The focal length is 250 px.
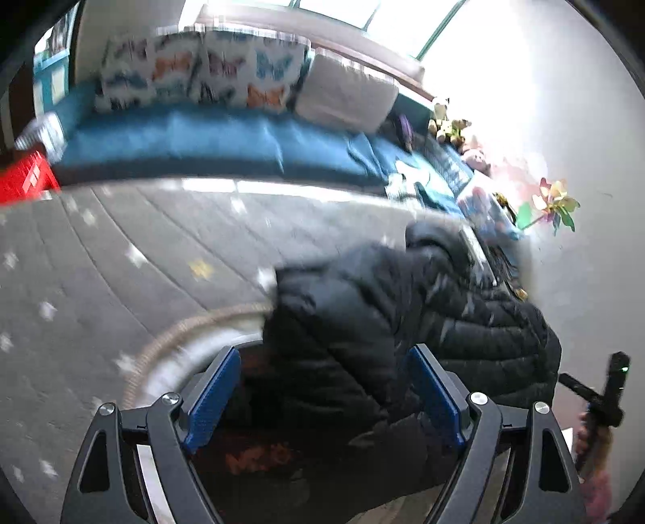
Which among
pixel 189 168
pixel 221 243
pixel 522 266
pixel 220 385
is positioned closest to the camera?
pixel 220 385

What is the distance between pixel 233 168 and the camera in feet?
3.179

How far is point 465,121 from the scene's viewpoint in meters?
1.463

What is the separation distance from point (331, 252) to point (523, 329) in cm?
35.6

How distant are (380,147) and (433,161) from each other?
55.2cm

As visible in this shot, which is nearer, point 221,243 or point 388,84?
point 221,243

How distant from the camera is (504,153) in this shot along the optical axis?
1283 mm

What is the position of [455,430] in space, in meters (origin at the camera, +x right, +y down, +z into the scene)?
(0.043, 0.049, 0.063)

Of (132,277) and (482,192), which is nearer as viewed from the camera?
(132,277)

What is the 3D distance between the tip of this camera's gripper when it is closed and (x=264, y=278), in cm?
19.9

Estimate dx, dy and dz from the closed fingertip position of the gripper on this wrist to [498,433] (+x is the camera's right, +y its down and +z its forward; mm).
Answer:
(54, 13, -78)

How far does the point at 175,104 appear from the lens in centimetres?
97.4

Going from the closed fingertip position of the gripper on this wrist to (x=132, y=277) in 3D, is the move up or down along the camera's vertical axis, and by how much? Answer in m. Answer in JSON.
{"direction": "up", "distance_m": 0.037}

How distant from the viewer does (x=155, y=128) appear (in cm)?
83.4

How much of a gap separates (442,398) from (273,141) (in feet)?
4.257

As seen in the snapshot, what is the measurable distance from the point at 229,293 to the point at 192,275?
0.053m

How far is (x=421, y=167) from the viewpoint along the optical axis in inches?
61.62

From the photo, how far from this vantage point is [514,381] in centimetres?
26.0

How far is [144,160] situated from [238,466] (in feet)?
3.631

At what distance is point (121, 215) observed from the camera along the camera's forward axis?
0.840 feet

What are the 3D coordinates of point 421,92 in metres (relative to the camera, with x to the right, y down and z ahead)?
(0.861, -1.674, 1.626)

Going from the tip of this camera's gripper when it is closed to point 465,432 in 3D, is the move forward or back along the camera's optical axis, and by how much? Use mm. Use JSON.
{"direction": "back", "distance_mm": 70}

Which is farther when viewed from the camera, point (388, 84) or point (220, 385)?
point (388, 84)

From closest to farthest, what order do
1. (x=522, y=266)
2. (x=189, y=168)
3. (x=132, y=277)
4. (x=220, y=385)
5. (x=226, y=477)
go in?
(x=220, y=385) < (x=226, y=477) < (x=132, y=277) < (x=189, y=168) < (x=522, y=266)

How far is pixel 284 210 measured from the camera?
14.67 inches

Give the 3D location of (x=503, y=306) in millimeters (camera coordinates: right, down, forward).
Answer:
(297, 43, 337)

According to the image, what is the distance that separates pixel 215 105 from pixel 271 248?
137.1 centimetres
